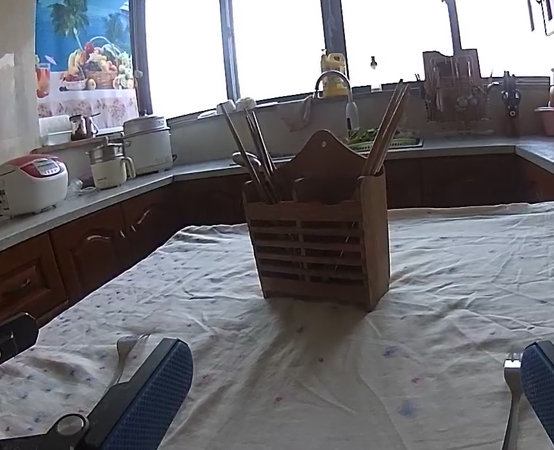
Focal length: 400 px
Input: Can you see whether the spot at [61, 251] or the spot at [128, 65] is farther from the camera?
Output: The spot at [128, 65]
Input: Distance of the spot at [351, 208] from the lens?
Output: 0.378 m
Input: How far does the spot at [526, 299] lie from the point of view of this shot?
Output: 0.343 m
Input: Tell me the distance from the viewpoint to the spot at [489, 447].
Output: 0.188 m
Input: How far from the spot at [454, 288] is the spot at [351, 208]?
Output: 0.155 m
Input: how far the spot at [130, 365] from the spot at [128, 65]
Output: 2.509 m
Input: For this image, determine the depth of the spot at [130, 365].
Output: 0.359 m
